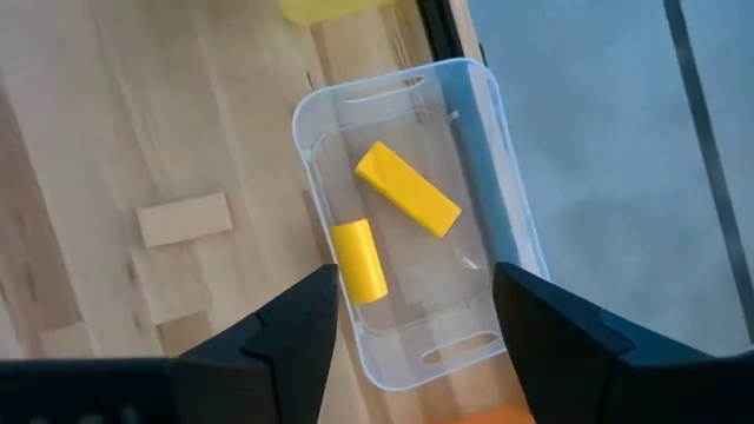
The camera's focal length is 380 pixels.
1. Measured horizontally, which is nearer the right border of the photo: the yellow bar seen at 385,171 or the plain light wooden block seen at 179,222?
the yellow bar
2. Once the image is turned upside down by a half-turn rotation, is the plain light wooden block seen at 179,222 on the right or left of the yellow bar?
right
